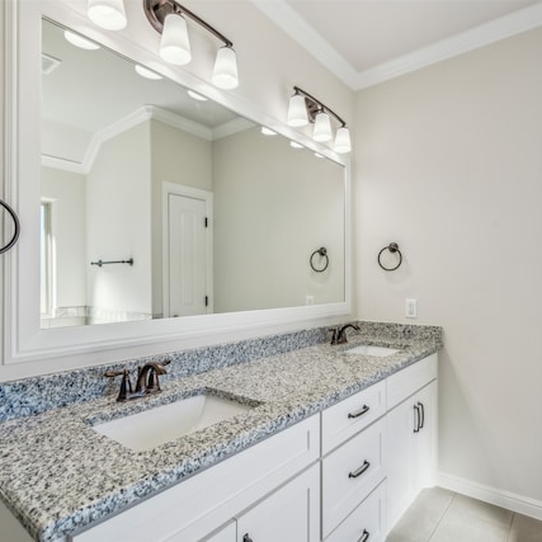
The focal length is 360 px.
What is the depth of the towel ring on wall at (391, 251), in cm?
238.0
